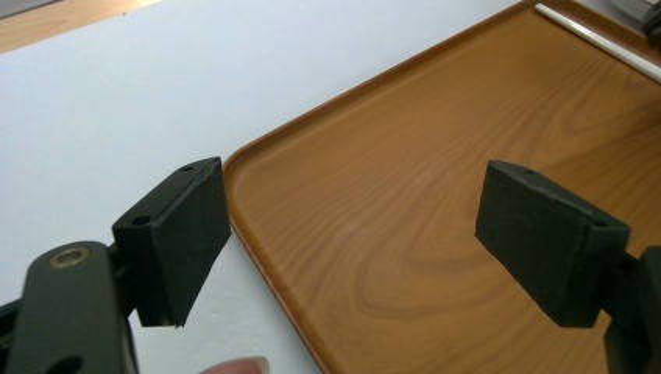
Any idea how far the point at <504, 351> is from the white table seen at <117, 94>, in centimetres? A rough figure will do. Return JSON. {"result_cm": 33}
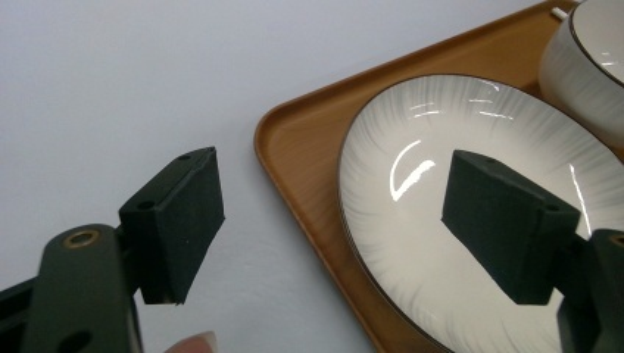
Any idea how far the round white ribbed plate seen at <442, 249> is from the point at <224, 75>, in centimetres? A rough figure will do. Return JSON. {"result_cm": 20}
